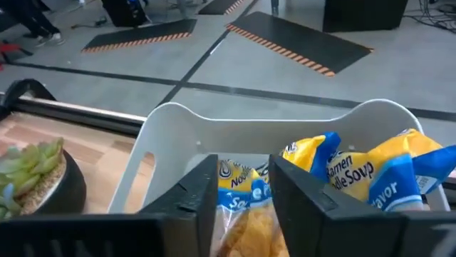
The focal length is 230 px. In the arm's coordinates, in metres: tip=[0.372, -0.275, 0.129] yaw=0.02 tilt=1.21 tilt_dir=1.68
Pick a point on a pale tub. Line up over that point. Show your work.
Pale tub: at (285, 123)
Spot straight below the gripper: (264, 224)
Offset right in the image ≈ 0.028 m
Offset up in the image ≈ 0.082 m
Image right, in the arm's axes = (cos(yaw), sin(yaw)) = (cos(0.02), sin(0.02)) = (1.000, 0.020)
Image up, in the arm's axes = (-sin(yaw), cos(yaw)) = (-0.020, 1.000)
Move = offset right · image right + offset up · image up = 0.028 · (1.000, 0.020) + 0.082 · (-0.020, 1.000) = (0.026, 0.083) m
Goal = tip + move = (0.372, -0.275) + (0.026, 0.083) = (0.398, -0.192) m
Distance to move = √(0.026² + 0.083²) = 0.087 m
Lined up already (within 0.02 m)? 0.087 ≥ 0.02, so no
